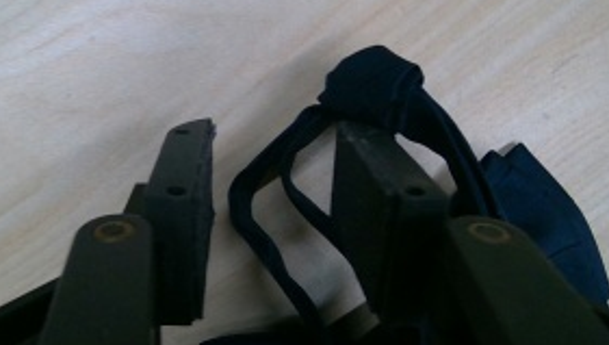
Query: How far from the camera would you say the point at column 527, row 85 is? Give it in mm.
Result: 138
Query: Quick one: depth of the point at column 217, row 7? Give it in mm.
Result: 121
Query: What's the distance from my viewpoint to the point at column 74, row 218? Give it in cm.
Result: 11.6
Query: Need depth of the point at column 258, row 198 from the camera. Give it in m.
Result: 0.125
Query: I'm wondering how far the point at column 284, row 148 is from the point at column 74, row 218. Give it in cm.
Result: 5.8
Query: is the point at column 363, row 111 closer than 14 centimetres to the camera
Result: yes
